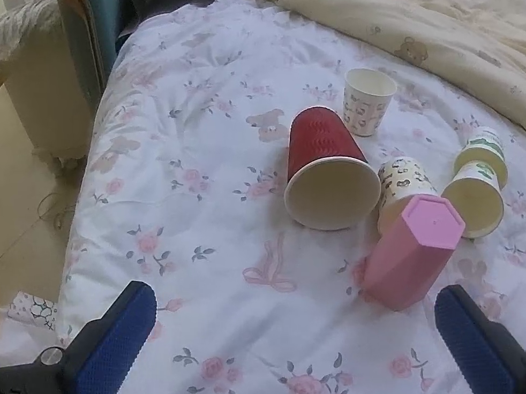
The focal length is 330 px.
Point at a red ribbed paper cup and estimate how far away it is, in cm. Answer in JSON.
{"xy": [332, 187], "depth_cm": 29.2}
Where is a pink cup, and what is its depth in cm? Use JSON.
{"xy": [415, 250], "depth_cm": 21.6}
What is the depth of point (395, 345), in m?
0.24
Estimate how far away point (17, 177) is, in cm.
90.1
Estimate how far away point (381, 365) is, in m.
0.23
